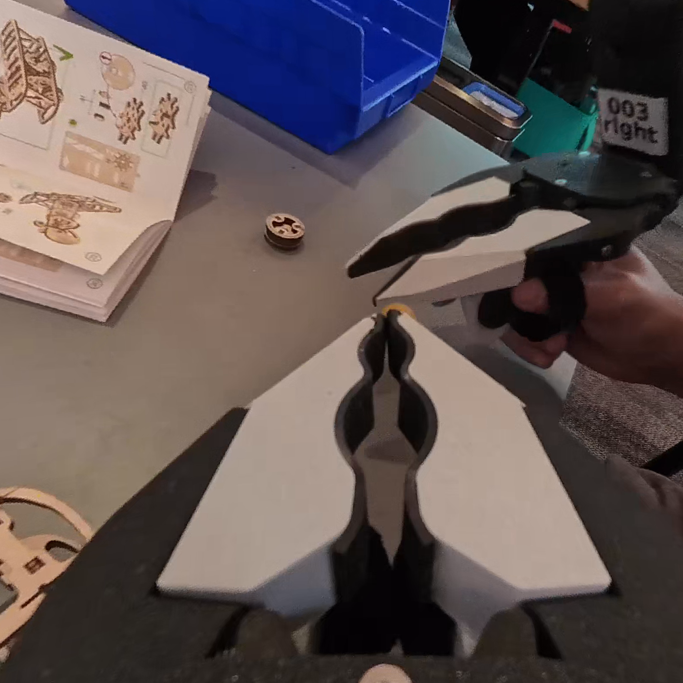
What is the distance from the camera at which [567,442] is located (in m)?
0.083

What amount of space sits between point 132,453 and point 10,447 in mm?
44

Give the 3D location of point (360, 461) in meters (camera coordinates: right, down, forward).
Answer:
(0.011, 0.062, 0.236)

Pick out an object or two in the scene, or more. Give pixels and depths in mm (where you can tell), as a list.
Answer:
- small yellow ring (396, 308)
- grey table (72, 383): 228 mm

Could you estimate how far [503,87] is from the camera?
1.534 meters

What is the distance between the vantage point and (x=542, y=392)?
30.0 cm

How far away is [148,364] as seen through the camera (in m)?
0.244

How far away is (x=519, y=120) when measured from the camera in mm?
1374

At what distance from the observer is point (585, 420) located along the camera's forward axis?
1206 mm

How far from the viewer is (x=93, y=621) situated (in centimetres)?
6.2

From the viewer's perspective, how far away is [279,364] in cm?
26.4

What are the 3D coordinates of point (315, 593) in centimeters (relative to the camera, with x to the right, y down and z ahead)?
(-0.3, 3.7, 6.7)

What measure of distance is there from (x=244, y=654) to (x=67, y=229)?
0.245 m
